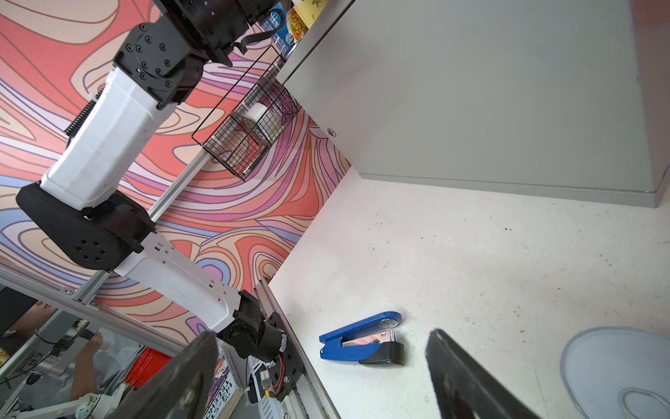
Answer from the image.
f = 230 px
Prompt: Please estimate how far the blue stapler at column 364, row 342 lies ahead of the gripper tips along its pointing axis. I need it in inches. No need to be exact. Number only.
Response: 7

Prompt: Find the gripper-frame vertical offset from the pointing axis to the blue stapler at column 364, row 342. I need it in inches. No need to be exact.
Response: down 10

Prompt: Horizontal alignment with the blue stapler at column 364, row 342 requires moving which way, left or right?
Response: right

